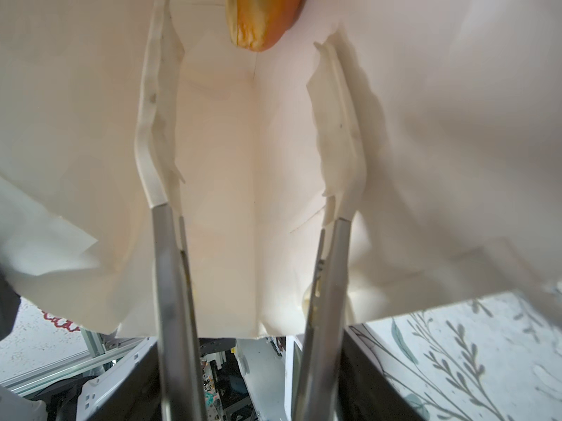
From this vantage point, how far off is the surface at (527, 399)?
4.7 inches.
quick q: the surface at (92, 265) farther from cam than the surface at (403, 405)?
Yes.
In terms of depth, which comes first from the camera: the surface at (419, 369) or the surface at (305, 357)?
The surface at (305, 357).
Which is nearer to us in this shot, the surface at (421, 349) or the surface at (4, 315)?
The surface at (4, 315).
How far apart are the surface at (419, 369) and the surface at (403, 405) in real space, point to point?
5.0 inches.
